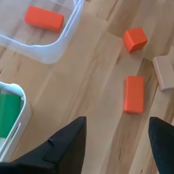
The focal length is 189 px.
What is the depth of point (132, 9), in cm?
37.0
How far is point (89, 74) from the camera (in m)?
0.32
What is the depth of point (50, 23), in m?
0.32
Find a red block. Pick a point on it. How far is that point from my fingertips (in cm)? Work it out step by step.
Where the fingertips would meet: at (121, 126), depth ≈ 11.0 cm
Red block: at (45, 18), depth ≈ 31.5 cm
Forward = object depth − fingertip depth = 31.5 − 11.0 = 20.5 cm
Right of the fingertips ≈ -10.8 cm
Down from the fingertips ≈ -14.6 cm
Total distance = √(forward² + right² + down²) = √(20.5² + (-10.8)² + (-14.6)²) = 27.4 cm
